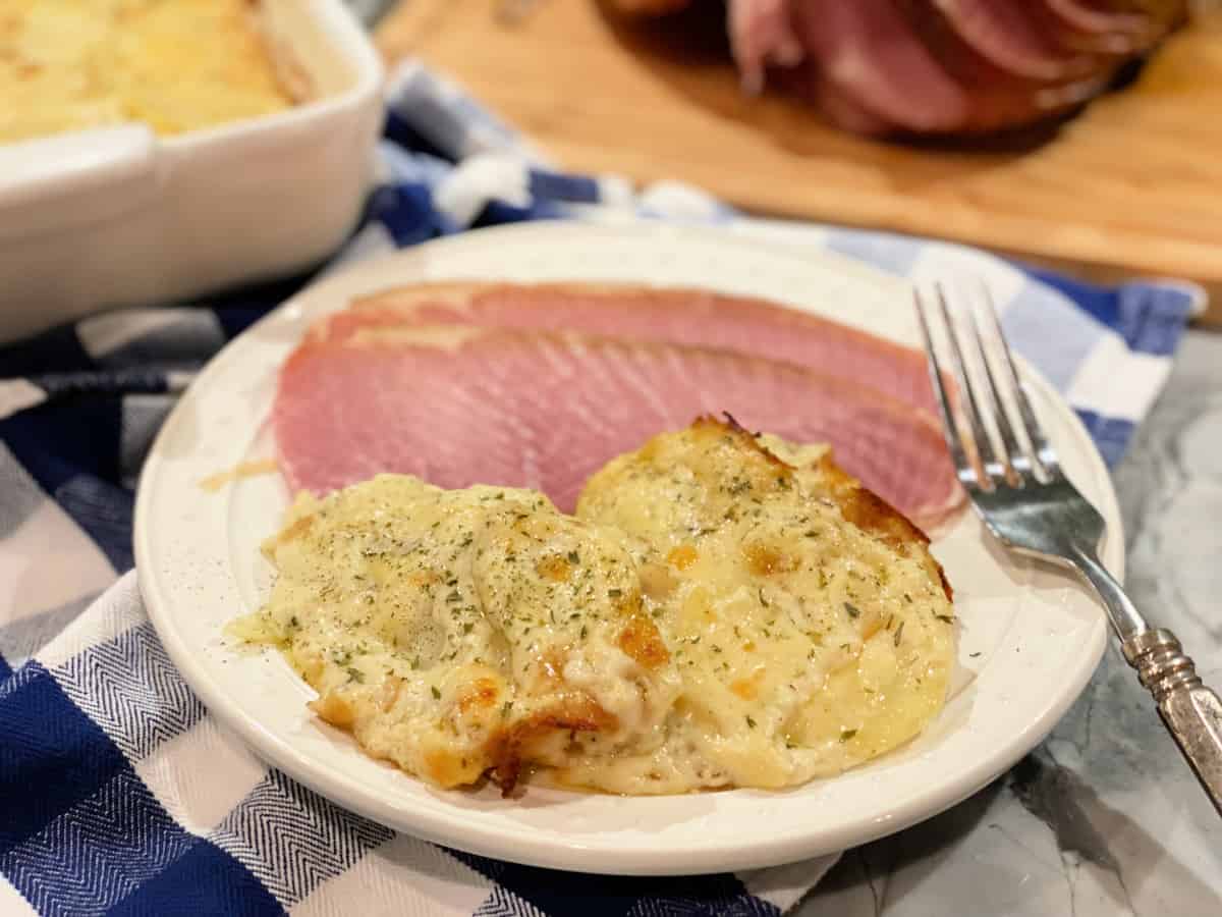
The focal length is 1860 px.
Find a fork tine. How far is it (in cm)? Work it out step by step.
Position in the image: (945, 399)
Edge pixels: (915, 287), (969, 488)
Apparent span = √((969 - 915)² + (488 - 287)²) = 208 px
True span ≈ 5.7 cm
Distance = focal length × true span / apparent span = 1860 × 5.7 / 208 = 51.0 cm
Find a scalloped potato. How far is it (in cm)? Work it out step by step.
Position in the image: (619, 619)
Edge pixels: (233, 625), (952, 619)
Apparent span = √((952 - 233)² + (625 - 619)²) = 719 px
True span ≈ 16.8 cm
Distance = focal length × true span / apparent span = 1860 × 16.8 / 719 = 43.5 cm
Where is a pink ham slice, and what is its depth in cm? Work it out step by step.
Position in the image: (570, 414)
Edge pixels: (277, 398), (937, 433)
Apparent span = √((937 - 277)² + (433 - 398)²) = 661 px
True span ≈ 18.7 cm
Distance = focal length × true span / apparent span = 1860 × 18.7 / 661 = 52.6 cm
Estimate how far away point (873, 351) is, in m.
0.557
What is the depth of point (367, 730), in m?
0.422
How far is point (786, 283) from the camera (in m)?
0.597
